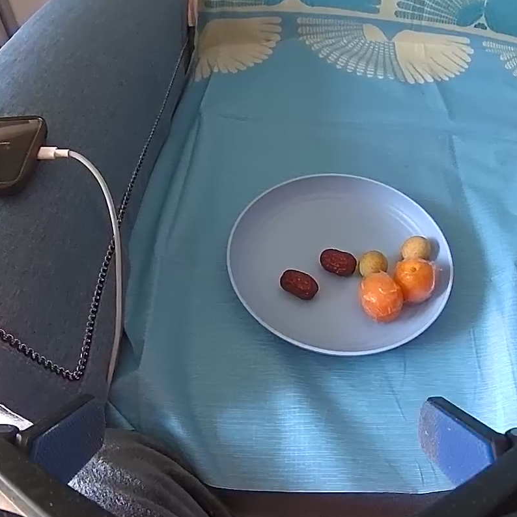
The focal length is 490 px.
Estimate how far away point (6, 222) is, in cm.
29.5
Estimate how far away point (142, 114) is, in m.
0.478
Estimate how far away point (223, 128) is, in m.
0.547
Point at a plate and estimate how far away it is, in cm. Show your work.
Position in the image: (302, 217)
Endpoints: (227, 265), (452, 265)
Apparent size = 452 - 227 = 225 px
Actual size ~ 19.8 cm
Depth = focal length * actual size / apparent size = 490 * 19.8 / 225 = 43.1 cm
